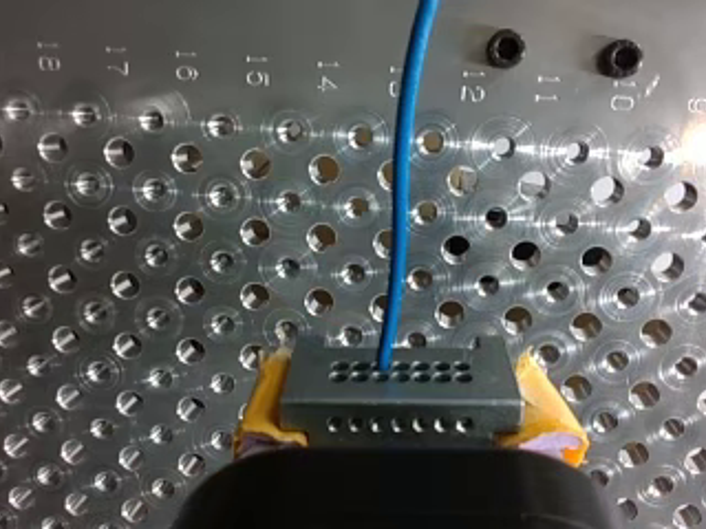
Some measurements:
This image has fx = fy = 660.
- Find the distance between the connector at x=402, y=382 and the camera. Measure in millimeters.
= 112
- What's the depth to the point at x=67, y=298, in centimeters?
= 21.3
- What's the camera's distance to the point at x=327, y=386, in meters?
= 0.111
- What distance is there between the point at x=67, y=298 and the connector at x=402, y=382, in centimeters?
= 14.1
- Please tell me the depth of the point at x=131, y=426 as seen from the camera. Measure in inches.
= 8.7
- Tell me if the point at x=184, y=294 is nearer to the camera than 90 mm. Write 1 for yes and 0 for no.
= 0
